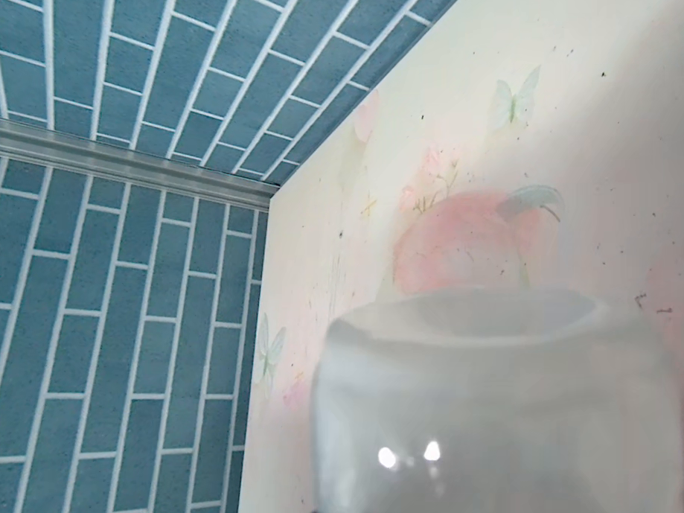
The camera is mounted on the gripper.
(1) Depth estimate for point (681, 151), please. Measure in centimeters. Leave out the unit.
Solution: 18.0
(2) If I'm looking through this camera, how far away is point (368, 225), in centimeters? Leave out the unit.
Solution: 46.1
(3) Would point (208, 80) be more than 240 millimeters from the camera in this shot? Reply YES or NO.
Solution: YES
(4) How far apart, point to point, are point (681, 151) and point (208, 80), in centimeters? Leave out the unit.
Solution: 50.8
